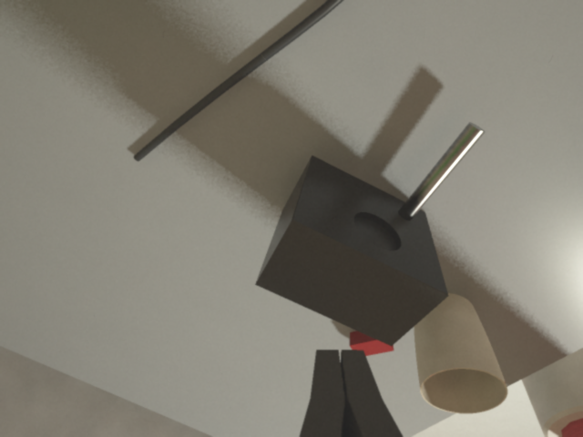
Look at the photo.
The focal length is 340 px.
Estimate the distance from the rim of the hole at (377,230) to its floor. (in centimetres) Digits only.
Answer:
0.4
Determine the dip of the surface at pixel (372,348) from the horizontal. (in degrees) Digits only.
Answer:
0
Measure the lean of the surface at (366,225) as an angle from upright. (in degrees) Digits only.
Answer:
0
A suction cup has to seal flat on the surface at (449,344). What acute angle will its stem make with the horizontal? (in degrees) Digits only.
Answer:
1
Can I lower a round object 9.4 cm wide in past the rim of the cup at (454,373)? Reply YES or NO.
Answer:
NO.
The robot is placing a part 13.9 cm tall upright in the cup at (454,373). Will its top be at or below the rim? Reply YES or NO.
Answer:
NO.
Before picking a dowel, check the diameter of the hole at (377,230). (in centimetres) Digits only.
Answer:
3.1
